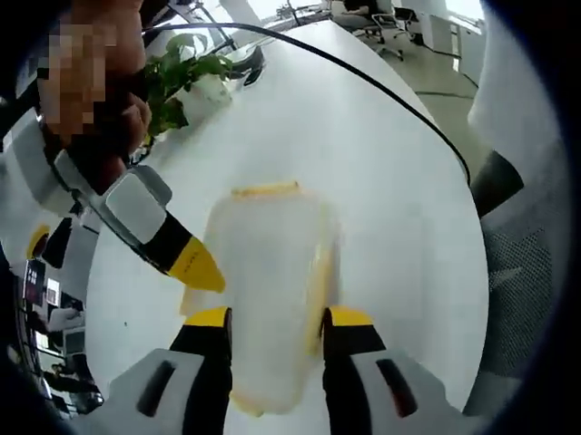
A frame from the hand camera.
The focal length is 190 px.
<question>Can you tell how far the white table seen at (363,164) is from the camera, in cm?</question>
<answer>21.4</answer>
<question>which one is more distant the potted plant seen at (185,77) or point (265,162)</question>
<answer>potted plant seen at (185,77)</answer>
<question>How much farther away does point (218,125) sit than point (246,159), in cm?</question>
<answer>11.4</answer>
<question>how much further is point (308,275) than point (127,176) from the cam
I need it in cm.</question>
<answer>12.7</answer>
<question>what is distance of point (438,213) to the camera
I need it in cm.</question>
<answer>15.4</answer>
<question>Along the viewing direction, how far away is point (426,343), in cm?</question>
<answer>11.2</answer>
